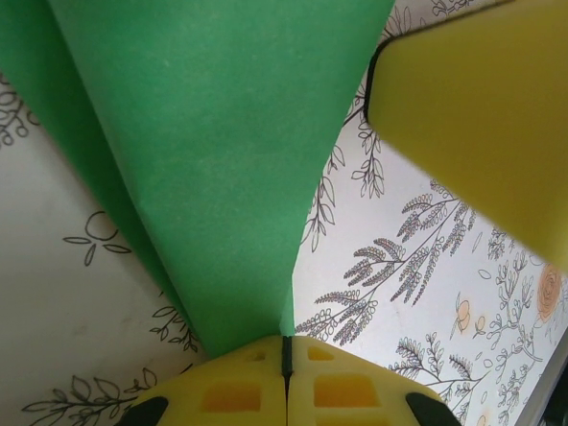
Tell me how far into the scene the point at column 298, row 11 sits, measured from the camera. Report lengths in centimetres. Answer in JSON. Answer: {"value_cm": 5.2}
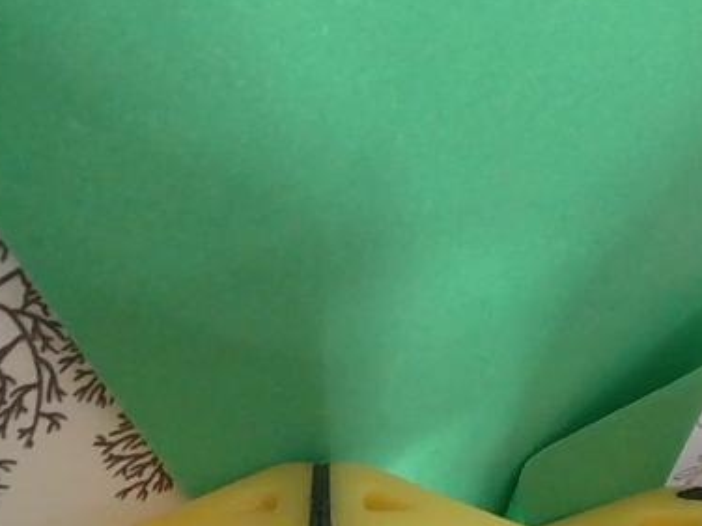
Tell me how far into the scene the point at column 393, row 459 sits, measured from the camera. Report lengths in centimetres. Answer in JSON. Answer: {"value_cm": 10.1}
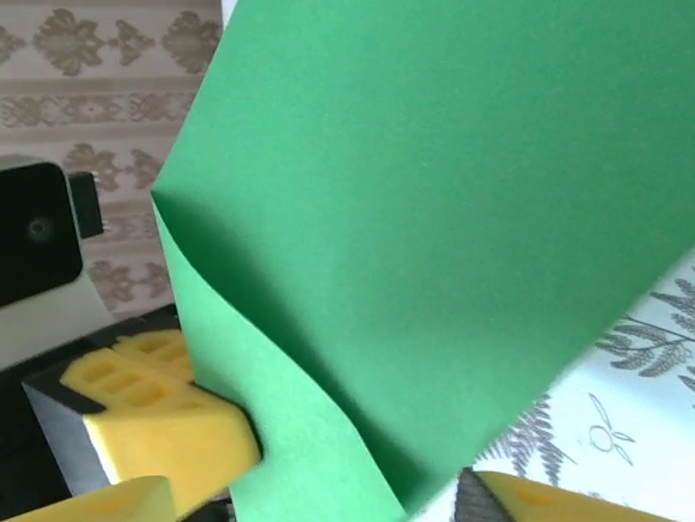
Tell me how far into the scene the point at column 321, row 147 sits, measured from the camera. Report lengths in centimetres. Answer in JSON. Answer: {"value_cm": 10.1}
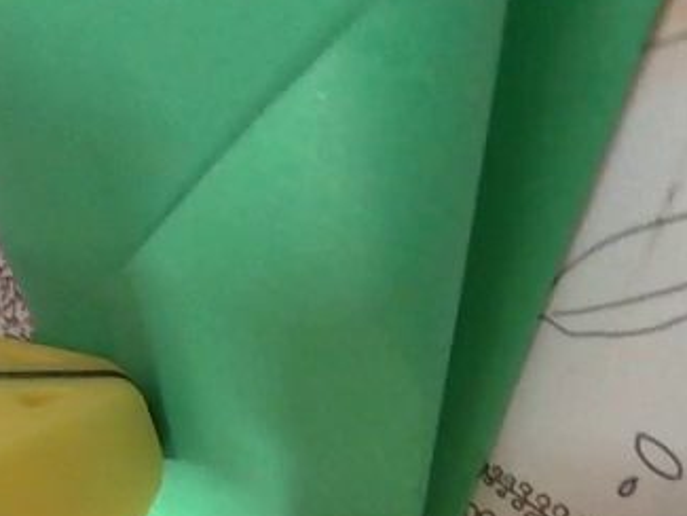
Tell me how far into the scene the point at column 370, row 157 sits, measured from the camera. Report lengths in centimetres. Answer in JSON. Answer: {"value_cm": 7.9}
